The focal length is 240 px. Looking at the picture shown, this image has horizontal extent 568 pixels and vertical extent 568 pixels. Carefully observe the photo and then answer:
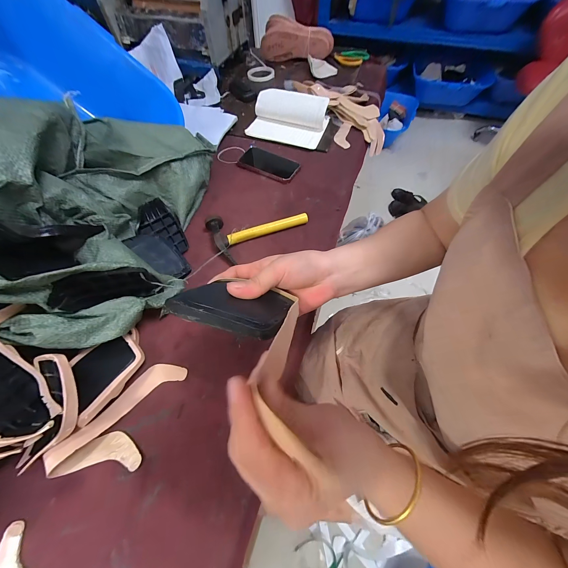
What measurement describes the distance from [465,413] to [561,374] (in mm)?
80

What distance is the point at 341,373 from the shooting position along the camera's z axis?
423 mm

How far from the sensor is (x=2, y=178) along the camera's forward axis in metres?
0.307

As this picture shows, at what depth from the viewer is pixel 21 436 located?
0.269 meters

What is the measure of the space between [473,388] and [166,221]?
1.785ft

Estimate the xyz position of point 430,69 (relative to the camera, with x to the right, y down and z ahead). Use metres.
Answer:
(1.088, -1.589, 1.812)

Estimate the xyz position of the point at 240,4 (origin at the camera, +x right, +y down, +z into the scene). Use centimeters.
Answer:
(-14.3, -91.9, 80.6)

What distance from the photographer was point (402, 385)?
0.336 meters

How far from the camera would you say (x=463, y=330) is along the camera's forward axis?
0.210 metres

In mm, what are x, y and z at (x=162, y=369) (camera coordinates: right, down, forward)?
(-188, 131, 377)

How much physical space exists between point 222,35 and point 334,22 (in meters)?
1.371

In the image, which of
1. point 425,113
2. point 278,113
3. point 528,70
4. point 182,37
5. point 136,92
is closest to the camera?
point 136,92

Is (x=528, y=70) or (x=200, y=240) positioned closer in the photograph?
(x=200, y=240)

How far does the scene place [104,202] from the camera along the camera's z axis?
424 mm

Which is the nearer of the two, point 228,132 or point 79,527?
point 79,527

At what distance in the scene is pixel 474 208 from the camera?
0.216 metres

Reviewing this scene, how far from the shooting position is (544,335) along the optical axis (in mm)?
150

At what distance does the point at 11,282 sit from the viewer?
0.269m

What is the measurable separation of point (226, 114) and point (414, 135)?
1586mm

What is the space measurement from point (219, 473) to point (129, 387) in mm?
179

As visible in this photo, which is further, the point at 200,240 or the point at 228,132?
the point at 228,132

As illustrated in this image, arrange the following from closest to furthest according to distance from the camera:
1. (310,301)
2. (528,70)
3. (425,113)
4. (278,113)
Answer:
(310,301) < (278,113) < (528,70) < (425,113)

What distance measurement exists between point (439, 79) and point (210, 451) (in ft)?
8.664
